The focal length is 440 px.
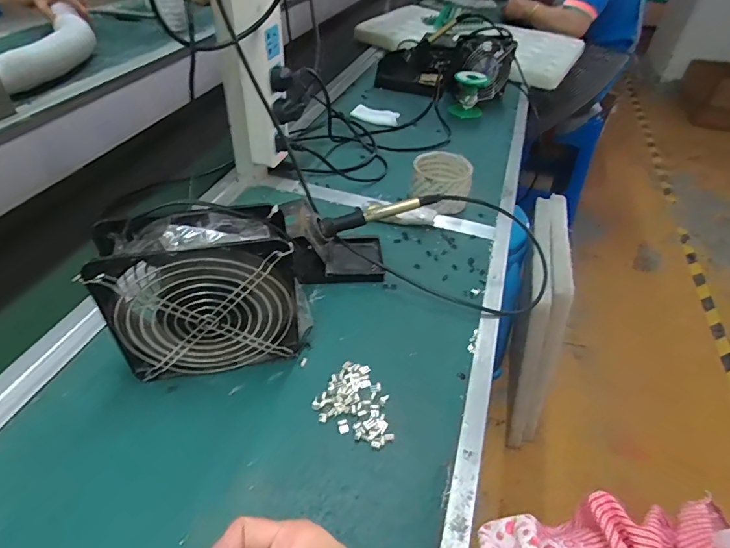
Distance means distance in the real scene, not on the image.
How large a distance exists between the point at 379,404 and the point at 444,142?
0.557 meters

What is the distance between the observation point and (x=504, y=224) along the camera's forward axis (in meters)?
0.600

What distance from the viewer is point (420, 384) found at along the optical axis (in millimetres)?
417

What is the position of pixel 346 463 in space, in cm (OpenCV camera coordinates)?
(-1.6, 15.7, 36.0)

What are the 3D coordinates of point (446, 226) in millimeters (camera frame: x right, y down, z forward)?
(116, -67, 622)

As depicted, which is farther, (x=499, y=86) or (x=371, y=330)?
(x=499, y=86)

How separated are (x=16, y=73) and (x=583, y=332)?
171.8 centimetres

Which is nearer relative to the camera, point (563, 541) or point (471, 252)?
point (563, 541)

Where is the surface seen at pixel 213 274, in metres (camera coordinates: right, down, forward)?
(-0.118, 0.001, 0.339)

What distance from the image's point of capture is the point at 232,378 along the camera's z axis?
1.347ft

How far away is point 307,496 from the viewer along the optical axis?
34.6 cm

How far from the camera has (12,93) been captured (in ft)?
2.695

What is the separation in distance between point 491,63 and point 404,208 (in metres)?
0.608

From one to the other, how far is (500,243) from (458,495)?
333mm

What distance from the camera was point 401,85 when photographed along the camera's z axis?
0.967 metres

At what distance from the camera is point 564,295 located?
83.1cm

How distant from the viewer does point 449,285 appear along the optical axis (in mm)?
517

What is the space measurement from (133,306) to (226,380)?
114mm

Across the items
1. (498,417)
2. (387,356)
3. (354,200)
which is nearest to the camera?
(387,356)

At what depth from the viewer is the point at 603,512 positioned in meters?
0.302

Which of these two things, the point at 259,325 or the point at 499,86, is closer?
the point at 259,325

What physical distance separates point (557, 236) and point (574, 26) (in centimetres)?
82.5

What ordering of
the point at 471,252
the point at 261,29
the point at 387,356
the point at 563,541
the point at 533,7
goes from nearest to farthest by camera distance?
the point at 563,541 → the point at 387,356 → the point at 261,29 → the point at 471,252 → the point at 533,7
